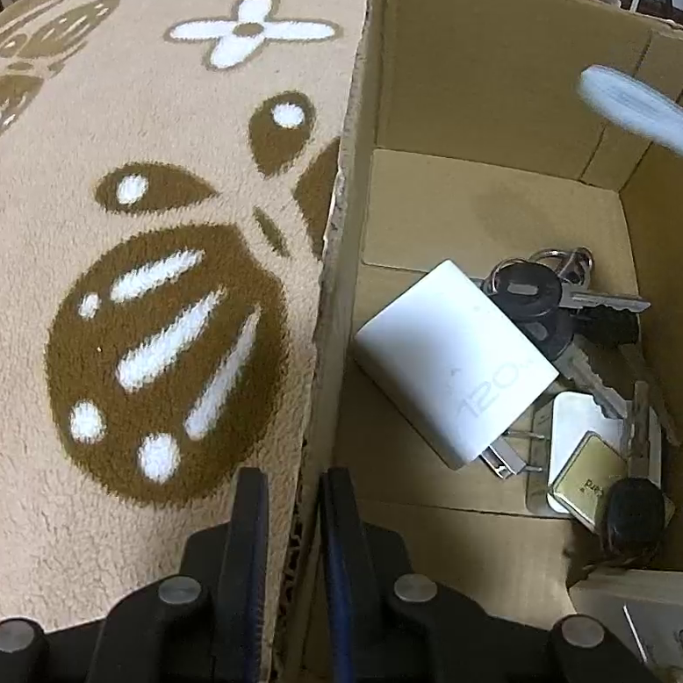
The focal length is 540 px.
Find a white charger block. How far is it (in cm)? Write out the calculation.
Location: (443, 353)
Opposite edges: (396, 299), (509, 426)
Size in pixels = sqrt((509 - 396)^2 + (426 - 299)^2) = 170 px
Actual size: about 6.0 cm
Distance = focal length * actual size / size in pixels = 540 * 6.0 / 170 = 19.1 cm
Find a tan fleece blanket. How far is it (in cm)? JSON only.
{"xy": [25, 364], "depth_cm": 22.5}
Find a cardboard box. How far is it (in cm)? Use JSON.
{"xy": [473, 159], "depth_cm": 24.8}
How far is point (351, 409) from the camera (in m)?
0.204
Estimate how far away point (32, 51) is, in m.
0.355
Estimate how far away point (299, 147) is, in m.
0.260
